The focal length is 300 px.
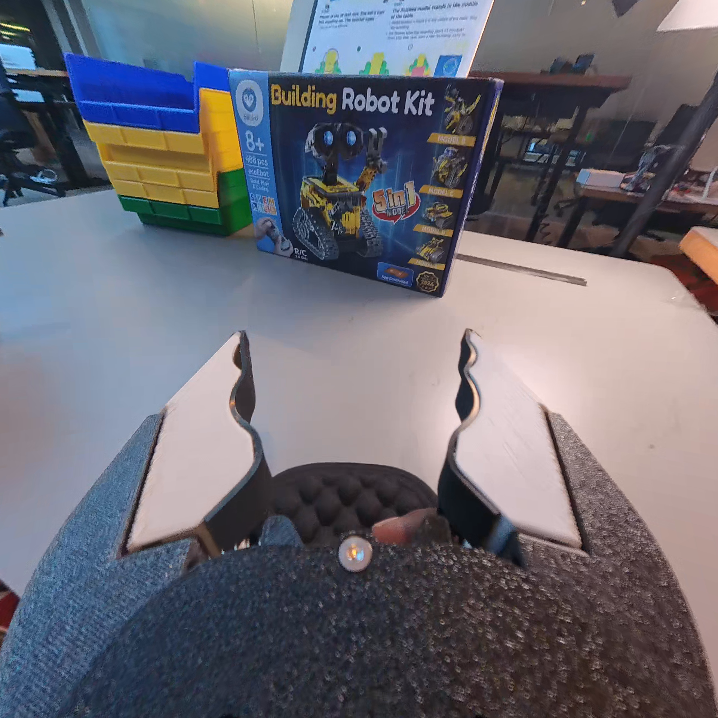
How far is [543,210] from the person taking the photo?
1738mm

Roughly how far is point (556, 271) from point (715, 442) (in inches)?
13.62

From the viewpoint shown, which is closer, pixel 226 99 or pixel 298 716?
pixel 298 716

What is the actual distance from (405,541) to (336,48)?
2.113 ft

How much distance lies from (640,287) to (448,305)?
0.34 meters

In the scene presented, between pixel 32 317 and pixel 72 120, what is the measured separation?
580.8cm

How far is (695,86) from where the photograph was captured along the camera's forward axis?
2531 mm

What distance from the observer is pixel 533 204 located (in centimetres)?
375.3

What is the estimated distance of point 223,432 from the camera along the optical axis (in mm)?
79

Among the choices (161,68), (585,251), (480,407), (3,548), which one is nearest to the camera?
(480,407)

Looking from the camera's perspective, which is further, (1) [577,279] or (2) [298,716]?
(1) [577,279]

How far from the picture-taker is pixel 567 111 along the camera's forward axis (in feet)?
4.46

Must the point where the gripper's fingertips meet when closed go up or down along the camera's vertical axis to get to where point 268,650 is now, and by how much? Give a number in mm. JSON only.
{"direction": "down", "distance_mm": 54}

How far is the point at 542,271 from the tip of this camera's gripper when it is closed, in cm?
49.1

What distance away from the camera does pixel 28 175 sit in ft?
10.00

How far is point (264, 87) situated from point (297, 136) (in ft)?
0.21

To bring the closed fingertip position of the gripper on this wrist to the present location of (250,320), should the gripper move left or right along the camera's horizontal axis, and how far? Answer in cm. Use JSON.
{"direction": "left", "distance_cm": 12.6}

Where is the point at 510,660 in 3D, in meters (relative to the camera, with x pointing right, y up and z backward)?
(0.020, -0.041, -0.041)

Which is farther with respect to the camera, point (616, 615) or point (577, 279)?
point (577, 279)

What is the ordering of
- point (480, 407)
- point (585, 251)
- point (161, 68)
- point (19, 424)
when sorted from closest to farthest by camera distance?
1. point (480, 407)
2. point (19, 424)
3. point (585, 251)
4. point (161, 68)

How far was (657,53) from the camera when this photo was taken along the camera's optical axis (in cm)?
252.0

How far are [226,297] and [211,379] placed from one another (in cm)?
32.7

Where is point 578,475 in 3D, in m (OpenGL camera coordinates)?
(0.050, -0.027, -0.069)

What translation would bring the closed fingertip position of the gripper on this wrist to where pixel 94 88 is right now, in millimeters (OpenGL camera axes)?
(-411, 406, -315)

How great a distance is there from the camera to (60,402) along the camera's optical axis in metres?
0.24

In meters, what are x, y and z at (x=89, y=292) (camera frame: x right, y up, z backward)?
(-0.337, 0.083, -0.378)

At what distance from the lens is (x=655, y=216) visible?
144.1cm
